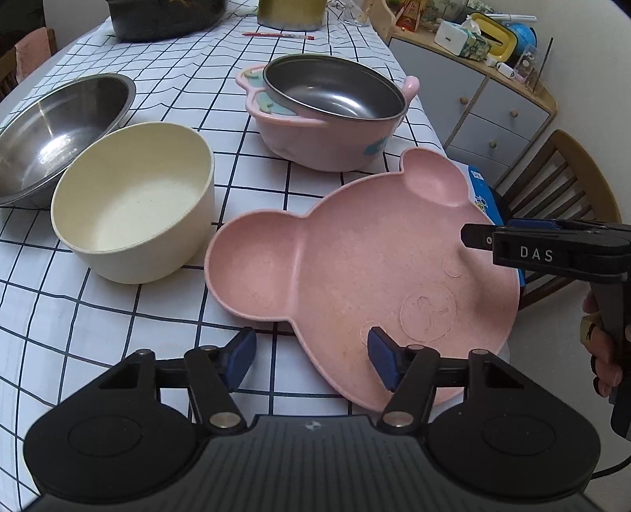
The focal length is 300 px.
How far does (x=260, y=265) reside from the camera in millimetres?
181

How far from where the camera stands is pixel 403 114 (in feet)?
0.672

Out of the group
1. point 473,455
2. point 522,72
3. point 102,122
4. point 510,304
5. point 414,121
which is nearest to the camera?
point 473,455

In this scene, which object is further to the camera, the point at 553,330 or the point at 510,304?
the point at 553,330

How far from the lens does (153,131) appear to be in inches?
6.90

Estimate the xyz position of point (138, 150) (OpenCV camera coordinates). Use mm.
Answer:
(-129, -83, 180)

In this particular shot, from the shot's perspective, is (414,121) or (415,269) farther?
(414,121)

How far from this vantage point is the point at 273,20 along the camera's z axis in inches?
17.38

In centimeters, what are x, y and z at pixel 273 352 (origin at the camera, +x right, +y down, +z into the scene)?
(-2.4, 5.5, 17.4)

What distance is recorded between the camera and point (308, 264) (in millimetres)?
192

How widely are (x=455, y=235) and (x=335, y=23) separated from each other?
2.002 ft

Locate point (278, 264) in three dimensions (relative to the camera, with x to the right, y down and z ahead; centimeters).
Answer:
(-2.2, 0.1, 18.5)

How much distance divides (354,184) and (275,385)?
0.147 meters

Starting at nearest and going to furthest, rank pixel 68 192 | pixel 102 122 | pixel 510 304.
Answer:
pixel 68 192 < pixel 510 304 < pixel 102 122

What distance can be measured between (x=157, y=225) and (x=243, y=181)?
80 millimetres

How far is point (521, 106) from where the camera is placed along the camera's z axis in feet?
2.054

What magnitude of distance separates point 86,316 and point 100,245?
5.5 centimetres

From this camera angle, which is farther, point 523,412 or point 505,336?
point 505,336

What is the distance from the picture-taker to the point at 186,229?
15.2 centimetres

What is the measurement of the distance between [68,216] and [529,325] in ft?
3.488

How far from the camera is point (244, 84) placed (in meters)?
0.201

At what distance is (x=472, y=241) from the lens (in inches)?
7.96

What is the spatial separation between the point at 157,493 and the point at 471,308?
0.743 feet
